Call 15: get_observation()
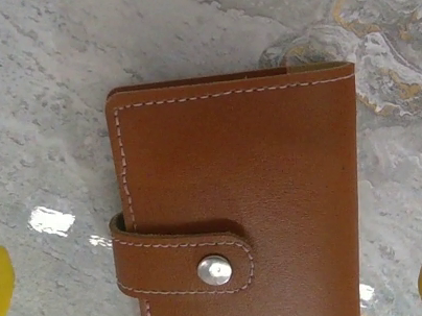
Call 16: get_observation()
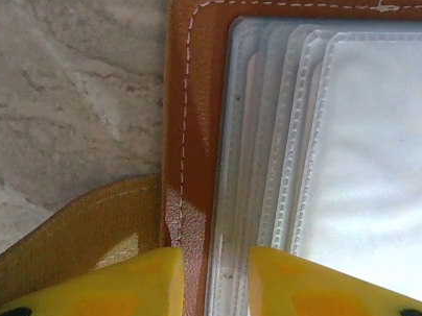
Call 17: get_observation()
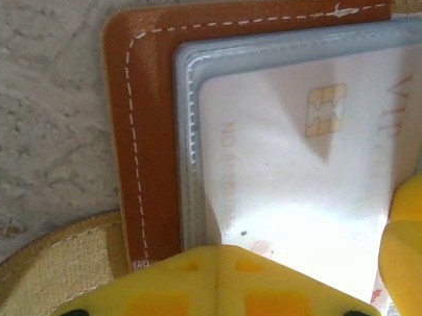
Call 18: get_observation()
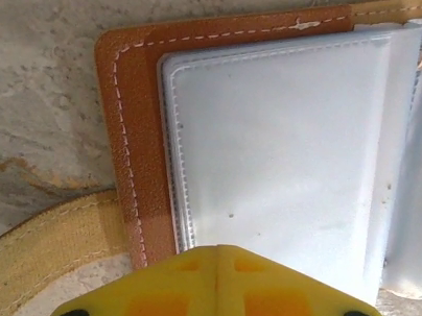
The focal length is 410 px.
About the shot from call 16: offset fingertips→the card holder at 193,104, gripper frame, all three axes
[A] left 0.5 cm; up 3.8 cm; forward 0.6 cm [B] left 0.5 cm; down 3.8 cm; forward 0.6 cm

A

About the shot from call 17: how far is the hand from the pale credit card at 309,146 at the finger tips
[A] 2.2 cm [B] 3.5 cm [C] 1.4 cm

B

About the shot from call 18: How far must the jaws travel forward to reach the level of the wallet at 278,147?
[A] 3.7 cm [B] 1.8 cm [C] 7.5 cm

B

